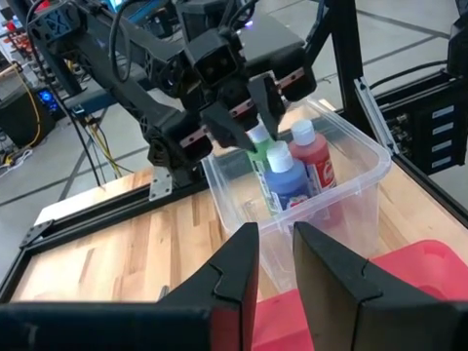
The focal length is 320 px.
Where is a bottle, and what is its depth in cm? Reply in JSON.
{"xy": [287, 175], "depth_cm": 36.0}
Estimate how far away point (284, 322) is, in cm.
35.3
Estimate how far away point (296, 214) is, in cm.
30.3
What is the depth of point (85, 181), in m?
2.828
